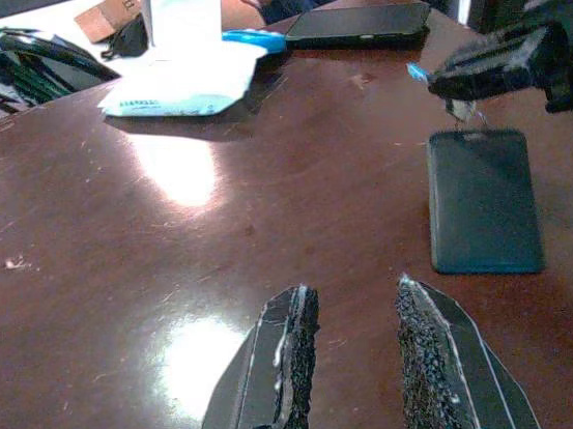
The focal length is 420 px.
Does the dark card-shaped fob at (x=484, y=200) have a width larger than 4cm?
Yes.

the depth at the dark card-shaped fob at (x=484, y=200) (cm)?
26.6cm.

